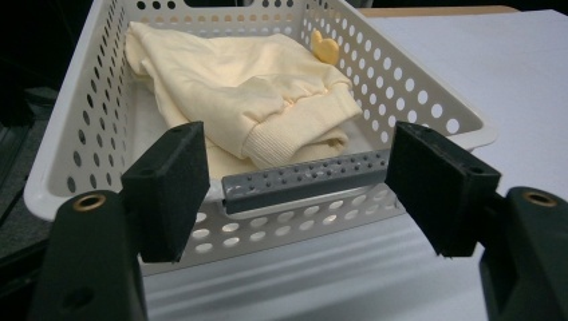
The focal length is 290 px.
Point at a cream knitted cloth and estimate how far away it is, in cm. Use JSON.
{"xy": [251, 84], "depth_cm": 21.8}
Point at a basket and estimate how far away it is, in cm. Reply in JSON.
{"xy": [107, 125], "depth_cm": 17.6}
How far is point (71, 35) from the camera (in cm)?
113.9
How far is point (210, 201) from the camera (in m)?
0.108
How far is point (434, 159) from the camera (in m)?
0.085
